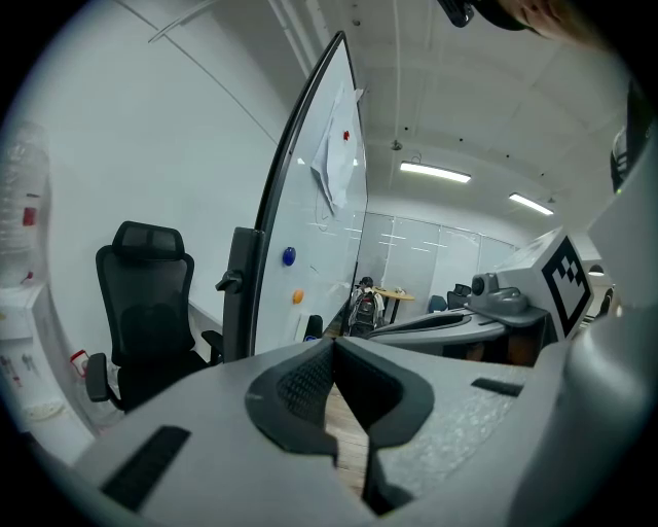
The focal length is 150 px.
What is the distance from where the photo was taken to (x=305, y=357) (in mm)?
77

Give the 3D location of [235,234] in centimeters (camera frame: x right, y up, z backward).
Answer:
(-10.1, 3.0, -15.0)

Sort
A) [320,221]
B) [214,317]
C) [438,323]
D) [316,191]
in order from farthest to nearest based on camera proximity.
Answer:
[214,317] → [320,221] → [316,191] → [438,323]

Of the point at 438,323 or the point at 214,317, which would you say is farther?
the point at 214,317

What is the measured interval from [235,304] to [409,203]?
3.892 m

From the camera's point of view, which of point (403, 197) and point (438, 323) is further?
point (403, 197)

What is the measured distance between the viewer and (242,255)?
0.148m

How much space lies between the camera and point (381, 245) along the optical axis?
3.365 m

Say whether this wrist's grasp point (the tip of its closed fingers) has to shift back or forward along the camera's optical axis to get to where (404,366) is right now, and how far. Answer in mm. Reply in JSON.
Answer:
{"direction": "back", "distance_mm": 51}

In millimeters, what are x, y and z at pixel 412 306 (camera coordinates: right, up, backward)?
(1840, -976, -3157)

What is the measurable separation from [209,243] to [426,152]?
3.875 m

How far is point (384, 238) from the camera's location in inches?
132.20

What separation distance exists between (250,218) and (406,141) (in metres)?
3.258

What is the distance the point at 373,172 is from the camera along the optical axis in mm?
3387

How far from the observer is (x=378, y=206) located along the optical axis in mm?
3387

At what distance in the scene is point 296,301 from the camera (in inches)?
11.23

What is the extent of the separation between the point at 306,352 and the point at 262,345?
0.546 ft

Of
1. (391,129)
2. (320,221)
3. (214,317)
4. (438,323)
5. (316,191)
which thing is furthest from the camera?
(391,129)

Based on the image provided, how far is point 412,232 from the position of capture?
3.219 metres

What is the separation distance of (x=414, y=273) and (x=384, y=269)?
70.0 cm

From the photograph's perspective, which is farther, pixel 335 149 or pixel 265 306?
pixel 335 149

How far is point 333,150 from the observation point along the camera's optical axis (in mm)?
302

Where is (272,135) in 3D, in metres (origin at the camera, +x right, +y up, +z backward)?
(-0.568, 1.267, -1.243)

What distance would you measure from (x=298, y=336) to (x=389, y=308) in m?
3.144

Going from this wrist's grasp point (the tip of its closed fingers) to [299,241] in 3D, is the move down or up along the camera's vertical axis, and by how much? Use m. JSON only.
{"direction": "up", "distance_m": 0.090}

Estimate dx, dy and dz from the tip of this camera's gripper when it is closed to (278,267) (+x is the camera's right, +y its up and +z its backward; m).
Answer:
(-0.082, 0.047, -0.106)

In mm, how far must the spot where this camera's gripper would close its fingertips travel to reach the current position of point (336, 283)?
560
